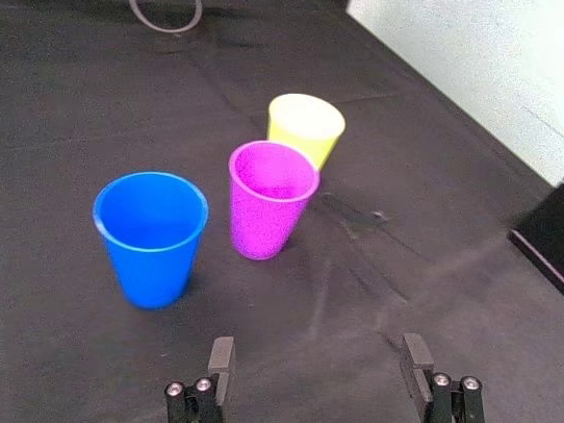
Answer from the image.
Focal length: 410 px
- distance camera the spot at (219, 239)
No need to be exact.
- 14 inches
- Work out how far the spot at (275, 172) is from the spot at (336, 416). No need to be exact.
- 7 inches
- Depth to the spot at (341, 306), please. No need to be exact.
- 13 inches
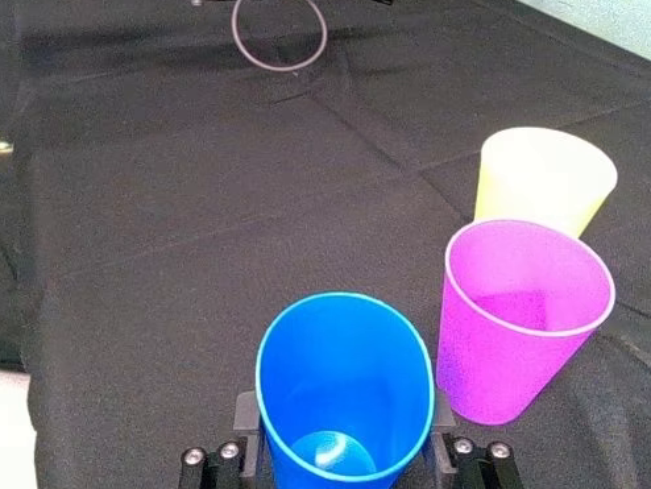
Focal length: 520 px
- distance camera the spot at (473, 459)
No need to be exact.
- 6 inches
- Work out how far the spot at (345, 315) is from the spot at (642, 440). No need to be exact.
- 7 inches
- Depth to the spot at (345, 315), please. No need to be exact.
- 7 inches
